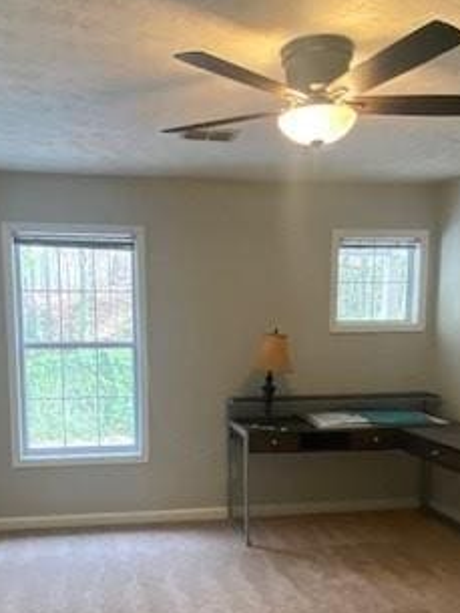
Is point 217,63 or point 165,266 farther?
point 165,266

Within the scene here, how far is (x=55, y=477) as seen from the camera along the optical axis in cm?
421

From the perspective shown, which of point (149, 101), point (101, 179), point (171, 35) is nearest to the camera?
point (171, 35)

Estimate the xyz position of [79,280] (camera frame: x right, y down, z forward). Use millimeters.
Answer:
(-1039, -161, 4383)

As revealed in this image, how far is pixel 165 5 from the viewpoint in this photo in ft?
6.91

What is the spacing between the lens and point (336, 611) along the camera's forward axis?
293 cm

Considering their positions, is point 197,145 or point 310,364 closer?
point 197,145

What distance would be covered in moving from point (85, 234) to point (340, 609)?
9.27 feet

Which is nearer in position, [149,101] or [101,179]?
[149,101]

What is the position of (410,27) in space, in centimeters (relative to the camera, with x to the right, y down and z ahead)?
(59, -89, 227)

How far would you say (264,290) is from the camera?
15.0 feet

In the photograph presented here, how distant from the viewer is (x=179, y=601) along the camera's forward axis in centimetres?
302

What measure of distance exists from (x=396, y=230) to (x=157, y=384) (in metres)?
2.06

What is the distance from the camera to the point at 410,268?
16.1 ft

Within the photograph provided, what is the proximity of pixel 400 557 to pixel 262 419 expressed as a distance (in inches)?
49.4

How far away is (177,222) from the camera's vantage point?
4453 millimetres

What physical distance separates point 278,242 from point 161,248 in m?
0.83

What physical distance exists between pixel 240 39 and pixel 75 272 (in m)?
2.41

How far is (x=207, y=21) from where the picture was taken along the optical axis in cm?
221

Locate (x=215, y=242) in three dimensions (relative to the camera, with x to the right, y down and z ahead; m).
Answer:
(-0.11, -0.42, 4.50)

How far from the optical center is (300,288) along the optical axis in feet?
15.2

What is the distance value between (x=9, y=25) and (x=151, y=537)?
3019 mm

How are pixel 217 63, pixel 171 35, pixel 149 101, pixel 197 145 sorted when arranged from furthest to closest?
pixel 197 145 → pixel 149 101 → pixel 171 35 → pixel 217 63
